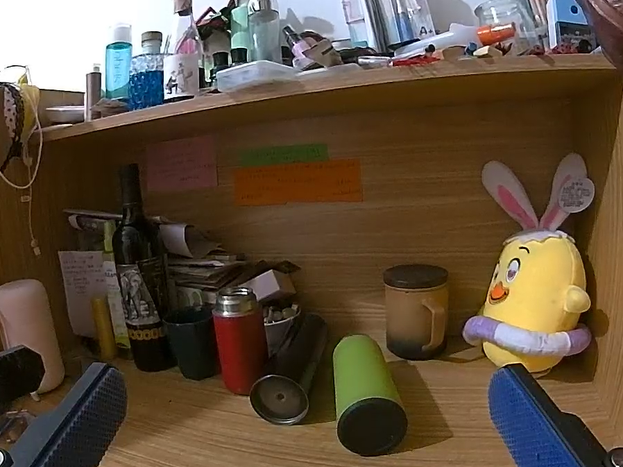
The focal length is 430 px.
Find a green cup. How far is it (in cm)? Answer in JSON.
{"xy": [367, 400], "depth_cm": 36.5}
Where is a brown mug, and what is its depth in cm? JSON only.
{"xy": [417, 293], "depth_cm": 53.7}
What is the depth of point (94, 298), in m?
0.62
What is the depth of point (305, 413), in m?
0.44
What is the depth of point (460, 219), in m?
0.59
